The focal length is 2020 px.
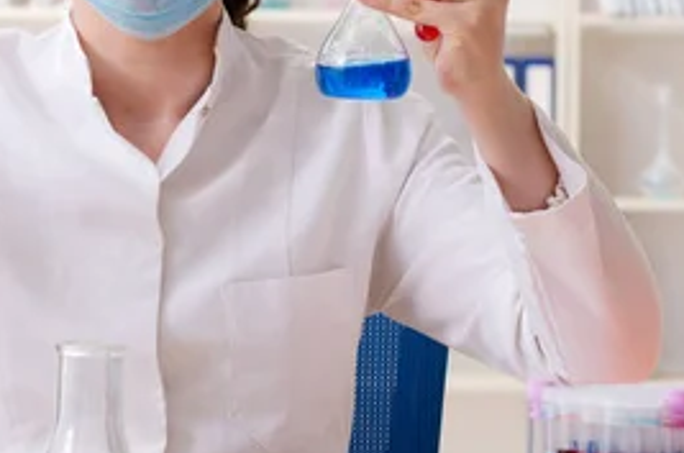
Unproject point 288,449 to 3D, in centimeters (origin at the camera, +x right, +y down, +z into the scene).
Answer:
(-5, 20, 186)

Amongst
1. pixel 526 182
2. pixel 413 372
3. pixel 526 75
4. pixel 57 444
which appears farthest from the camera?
pixel 526 75

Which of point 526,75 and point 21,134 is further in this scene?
point 526,75

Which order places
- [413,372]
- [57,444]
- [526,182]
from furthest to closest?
[413,372] > [526,182] > [57,444]

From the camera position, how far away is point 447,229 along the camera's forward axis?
194 centimetres

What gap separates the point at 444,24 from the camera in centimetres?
156

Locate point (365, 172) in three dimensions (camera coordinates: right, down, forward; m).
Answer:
(0.02, -0.05, 1.97)

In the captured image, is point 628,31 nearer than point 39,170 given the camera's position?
No

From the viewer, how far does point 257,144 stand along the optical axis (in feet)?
6.35

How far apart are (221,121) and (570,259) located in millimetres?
406

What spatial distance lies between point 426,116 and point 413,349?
0.23m

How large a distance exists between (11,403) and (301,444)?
270 millimetres

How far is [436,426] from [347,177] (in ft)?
0.86

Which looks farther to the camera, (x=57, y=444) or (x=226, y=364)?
(x=226, y=364)

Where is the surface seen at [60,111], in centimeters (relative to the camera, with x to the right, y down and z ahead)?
(-26, -11, 188)

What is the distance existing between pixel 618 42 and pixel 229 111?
3.09 m

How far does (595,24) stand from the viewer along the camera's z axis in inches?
181

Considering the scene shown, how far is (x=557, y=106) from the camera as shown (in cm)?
465

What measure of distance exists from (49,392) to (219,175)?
0.27 m

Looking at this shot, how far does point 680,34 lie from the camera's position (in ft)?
16.1

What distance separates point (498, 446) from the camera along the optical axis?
4.92 m

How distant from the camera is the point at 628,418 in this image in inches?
42.3

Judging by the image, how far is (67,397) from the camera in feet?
3.60
